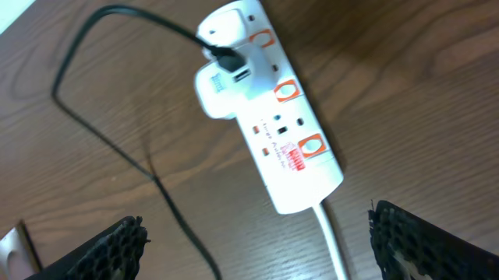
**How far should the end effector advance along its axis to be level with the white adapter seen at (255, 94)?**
13.1 centimetres forward.

